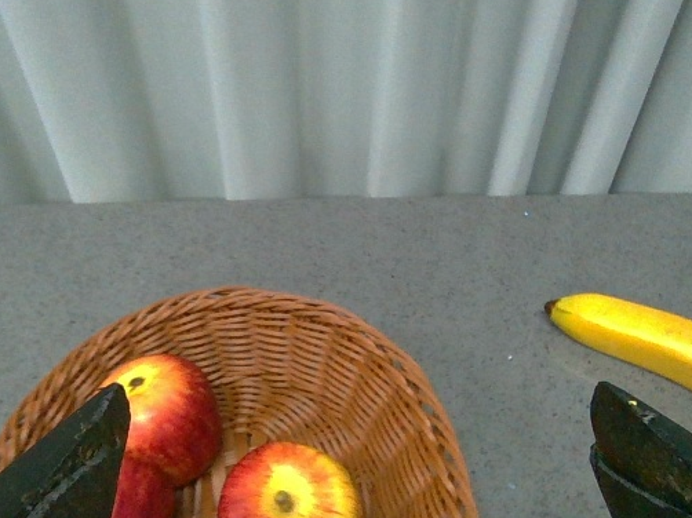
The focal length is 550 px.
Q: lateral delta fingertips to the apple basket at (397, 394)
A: right by 4.6 centimetres
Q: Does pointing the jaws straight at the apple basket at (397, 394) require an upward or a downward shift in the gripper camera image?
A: down
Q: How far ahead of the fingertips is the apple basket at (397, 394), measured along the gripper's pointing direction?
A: 15.4 centimetres
